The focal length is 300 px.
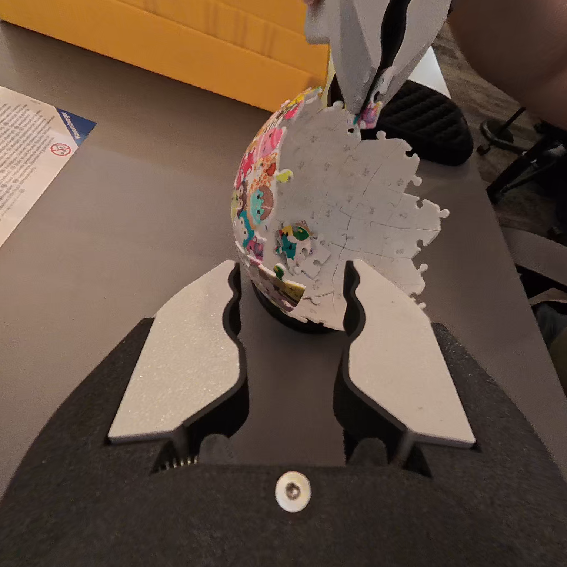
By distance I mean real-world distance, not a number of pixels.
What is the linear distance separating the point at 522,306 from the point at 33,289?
0.384 m

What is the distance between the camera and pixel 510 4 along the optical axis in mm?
240

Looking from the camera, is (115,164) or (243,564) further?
(115,164)

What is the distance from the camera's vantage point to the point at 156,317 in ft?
0.307

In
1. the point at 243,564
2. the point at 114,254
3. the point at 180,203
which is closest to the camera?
the point at 243,564

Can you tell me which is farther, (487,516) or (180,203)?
(180,203)

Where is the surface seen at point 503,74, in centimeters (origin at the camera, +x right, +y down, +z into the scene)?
(22.2, -21.0, 29.0)

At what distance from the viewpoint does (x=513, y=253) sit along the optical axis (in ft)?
1.555

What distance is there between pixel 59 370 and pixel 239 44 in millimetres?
271

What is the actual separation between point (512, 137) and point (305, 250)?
2.457m

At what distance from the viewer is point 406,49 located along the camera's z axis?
0.442 ft

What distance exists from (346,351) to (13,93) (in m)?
0.314

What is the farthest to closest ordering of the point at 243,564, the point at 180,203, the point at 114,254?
the point at 180,203 > the point at 114,254 > the point at 243,564

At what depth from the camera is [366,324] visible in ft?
0.293

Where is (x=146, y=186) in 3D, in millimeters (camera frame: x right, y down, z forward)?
(-102, -73, 228)

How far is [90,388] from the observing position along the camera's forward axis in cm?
7.2

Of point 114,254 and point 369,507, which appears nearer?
point 369,507

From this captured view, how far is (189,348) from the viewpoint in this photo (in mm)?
83

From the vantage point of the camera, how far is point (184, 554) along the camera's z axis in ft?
0.142

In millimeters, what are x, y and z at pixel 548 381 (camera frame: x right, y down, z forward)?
(224, 83, 242)

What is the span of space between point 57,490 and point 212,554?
1.24 inches

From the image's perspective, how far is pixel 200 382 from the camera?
7.3 centimetres

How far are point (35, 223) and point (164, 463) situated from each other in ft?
0.667
